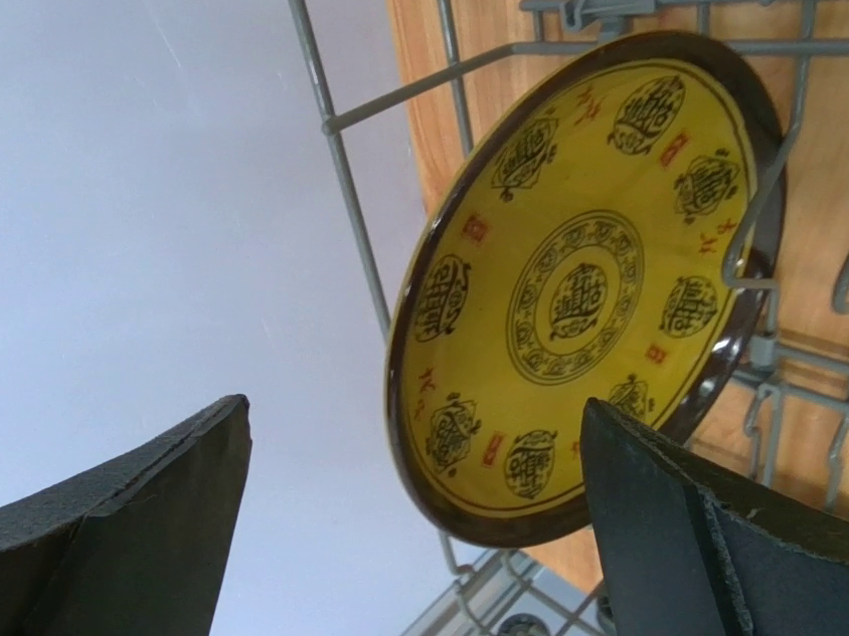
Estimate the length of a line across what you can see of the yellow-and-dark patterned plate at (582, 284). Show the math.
Physical span ≈ 14.6 cm
Opposite edges: (446, 530), (725, 47)
Apparent span = √((725 − 446)² + (530 − 47)²) = 558 px
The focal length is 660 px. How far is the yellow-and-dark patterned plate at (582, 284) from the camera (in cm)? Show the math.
Depth = focal length × physical span / apparent span = 660 × 14.6 / 558 = 17.3 cm
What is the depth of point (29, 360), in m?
0.24
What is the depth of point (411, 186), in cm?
33.4
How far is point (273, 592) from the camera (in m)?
0.37
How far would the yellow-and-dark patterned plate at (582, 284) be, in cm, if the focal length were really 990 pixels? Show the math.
Depth = focal length × physical span / apparent span = 990 × 14.6 / 558 = 25.9 cm
